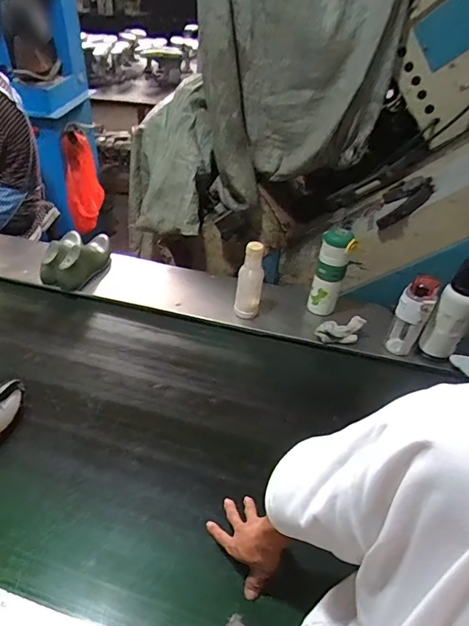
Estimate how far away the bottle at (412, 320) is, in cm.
105.7
